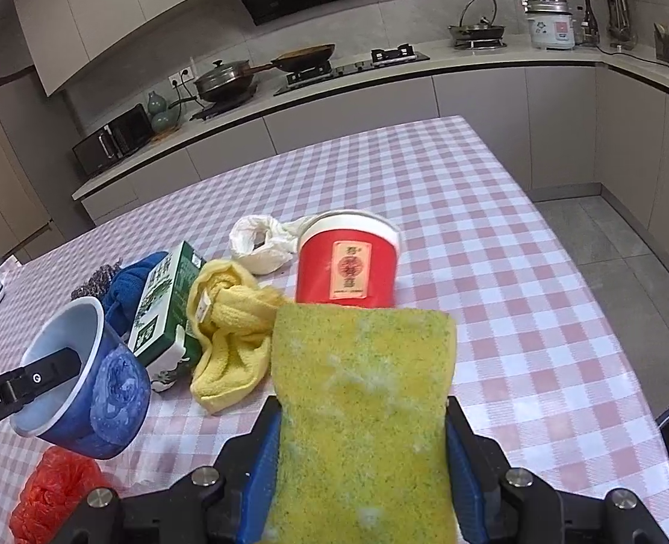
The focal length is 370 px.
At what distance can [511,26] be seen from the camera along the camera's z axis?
1.618 m

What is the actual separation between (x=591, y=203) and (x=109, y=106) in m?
3.086

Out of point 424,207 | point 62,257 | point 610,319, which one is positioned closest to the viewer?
point 424,207

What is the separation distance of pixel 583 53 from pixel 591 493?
6.218 ft

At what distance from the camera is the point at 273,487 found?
86mm

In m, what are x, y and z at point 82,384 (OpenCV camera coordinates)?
(-0.111, 0.045, 0.129)

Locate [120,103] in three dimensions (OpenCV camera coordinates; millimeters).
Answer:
(-1474, -1189, 2050)

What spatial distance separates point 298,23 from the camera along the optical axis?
175.5 centimetres

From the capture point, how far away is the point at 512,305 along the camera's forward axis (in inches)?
8.53

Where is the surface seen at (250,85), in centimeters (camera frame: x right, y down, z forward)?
(-48.1, -105.4, 186.1)

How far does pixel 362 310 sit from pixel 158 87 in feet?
8.279

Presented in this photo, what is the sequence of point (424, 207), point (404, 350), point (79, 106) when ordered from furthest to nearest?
point (79, 106), point (424, 207), point (404, 350)

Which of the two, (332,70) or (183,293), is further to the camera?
(332,70)

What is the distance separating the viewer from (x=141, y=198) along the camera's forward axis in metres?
1.896

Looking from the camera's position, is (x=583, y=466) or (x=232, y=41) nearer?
(x=583, y=466)

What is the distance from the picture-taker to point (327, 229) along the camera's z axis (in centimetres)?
22.9

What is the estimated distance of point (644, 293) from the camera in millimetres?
1115

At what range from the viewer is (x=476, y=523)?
0.191 ft

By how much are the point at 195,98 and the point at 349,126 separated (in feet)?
2.957

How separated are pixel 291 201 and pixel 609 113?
172.9 centimetres

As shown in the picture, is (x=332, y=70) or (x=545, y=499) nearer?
(x=545, y=499)

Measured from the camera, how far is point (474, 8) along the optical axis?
5.058ft

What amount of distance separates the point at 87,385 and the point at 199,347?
0.112 metres
